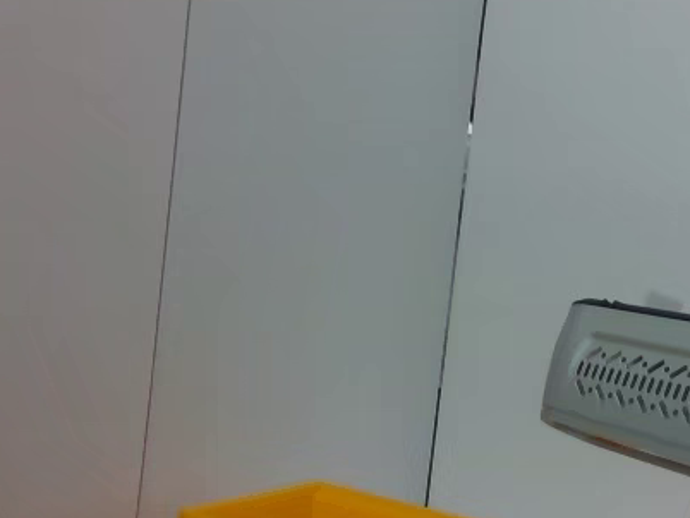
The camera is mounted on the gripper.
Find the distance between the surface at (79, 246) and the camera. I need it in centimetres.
59.3 centimetres
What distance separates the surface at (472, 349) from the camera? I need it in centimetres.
97.6 centimetres
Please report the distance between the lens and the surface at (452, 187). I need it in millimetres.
976 millimetres
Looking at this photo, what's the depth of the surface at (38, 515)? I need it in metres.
0.586 metres
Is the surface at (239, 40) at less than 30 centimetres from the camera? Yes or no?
no
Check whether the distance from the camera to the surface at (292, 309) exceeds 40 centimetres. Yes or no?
yes
